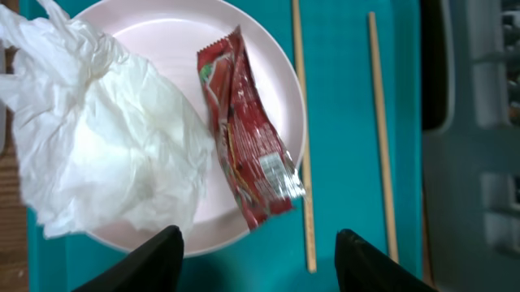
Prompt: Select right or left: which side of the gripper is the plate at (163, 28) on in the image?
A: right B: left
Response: B

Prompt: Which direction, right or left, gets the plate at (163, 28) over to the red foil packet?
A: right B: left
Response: A

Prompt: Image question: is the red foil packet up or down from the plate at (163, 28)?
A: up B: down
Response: B

